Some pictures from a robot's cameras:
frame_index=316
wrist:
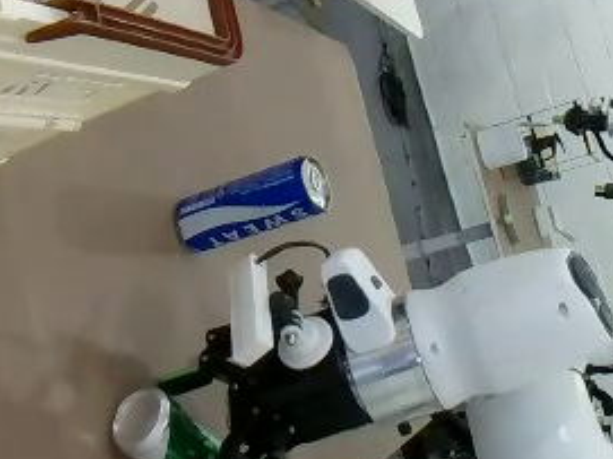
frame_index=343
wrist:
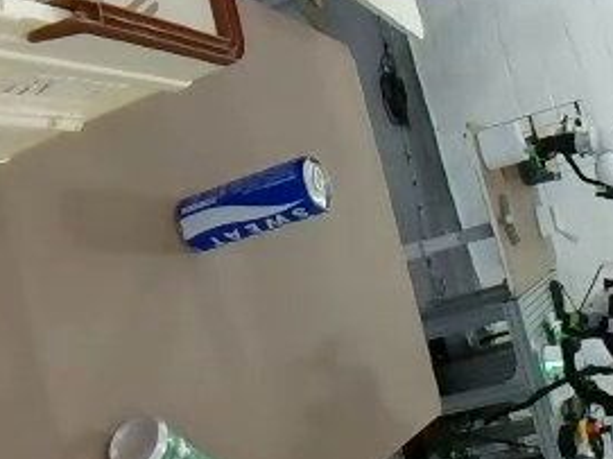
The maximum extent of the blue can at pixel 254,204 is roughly 0.143 m.
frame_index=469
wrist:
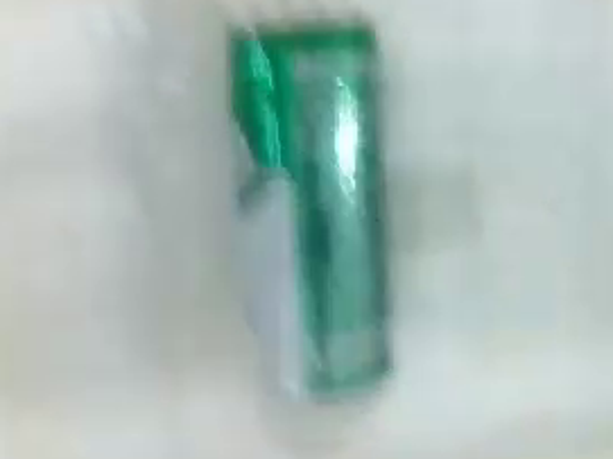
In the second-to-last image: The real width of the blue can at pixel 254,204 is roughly 0.050 m.
